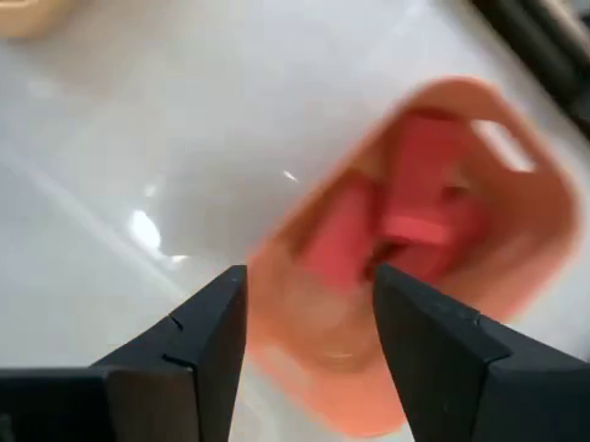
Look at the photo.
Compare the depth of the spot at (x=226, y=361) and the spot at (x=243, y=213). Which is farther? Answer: Probably the spot at (x=243, y=213).
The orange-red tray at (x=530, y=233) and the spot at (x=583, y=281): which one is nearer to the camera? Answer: The orange-red tray at (x=530, y=233) is closer to the camera.
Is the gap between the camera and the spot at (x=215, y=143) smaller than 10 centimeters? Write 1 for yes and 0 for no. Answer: 0
